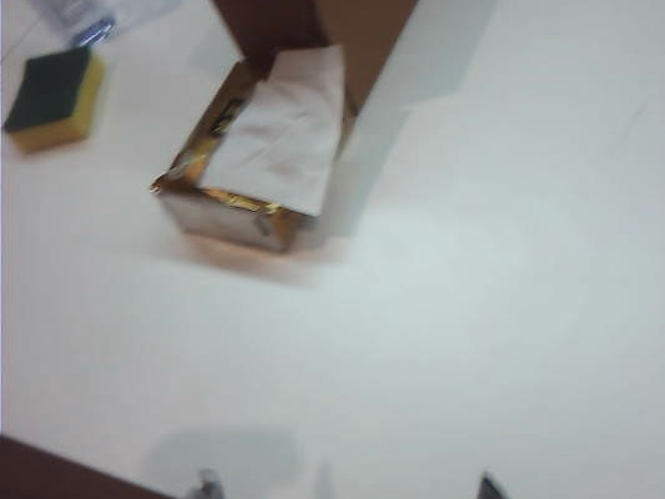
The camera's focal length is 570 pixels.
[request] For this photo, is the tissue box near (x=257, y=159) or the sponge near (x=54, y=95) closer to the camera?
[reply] The tissue box sits closer.
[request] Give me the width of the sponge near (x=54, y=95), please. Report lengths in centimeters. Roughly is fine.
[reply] The sponge near (x=54, y=95): about 8 centimeters.
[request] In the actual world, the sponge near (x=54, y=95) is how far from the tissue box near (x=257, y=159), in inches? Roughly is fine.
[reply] roughly 11 inches
